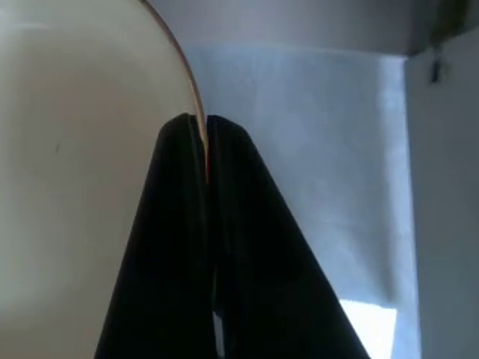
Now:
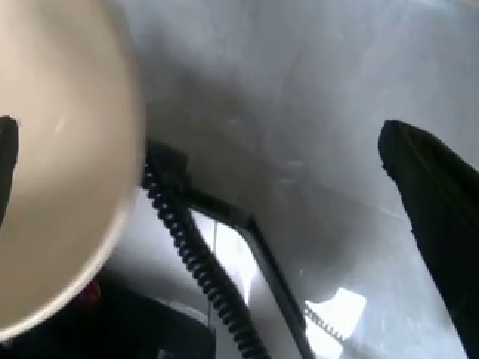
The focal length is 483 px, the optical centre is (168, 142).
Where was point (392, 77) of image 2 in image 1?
[281, 110]
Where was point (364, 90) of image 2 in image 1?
[263, 126]
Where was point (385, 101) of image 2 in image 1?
[282, 130]
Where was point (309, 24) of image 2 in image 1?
[206, 86]
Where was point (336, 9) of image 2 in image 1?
[222, 69]
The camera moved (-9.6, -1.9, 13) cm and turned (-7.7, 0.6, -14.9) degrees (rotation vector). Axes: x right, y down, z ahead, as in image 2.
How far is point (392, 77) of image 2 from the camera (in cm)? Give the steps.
In image 1: (281, 110)
Lens distortion: small
Corrected for the turn = (281, 110) rotated by (7.7, -0.6, 14.9) degrees = (290, 75)
Shift in x = 290 - 392 = -102 px
Pixels from centre = 290 - 168 = 122 px
Depth = (focal length * move right - pixels from centre * move ahead) / shift = (483 * (-9.6) - 122 * 13) / (-102) = (-4636.8 - 1586) / (-102) = -6222.8 / (-102) = 61.0 cm
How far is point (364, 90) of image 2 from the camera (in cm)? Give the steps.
In image 1: (263, 126)
Lens distortion: small
Corrected for the turn = (263, 126) rotated by (7.7, -0.6, 14.9) degrees = (268, 86)
Shift in x = 268 - 364 = -96 px
Pixels from centre = 268 - 168 = 100 px
Depth = (focal length * move right - pixels from centre * move ahead) / shift = (483 * (-9.6) - 100 * 13) / (-96) = (-4636.8 - 1300) / (-96) = -5936.8 / (-96) = 61.8 cm
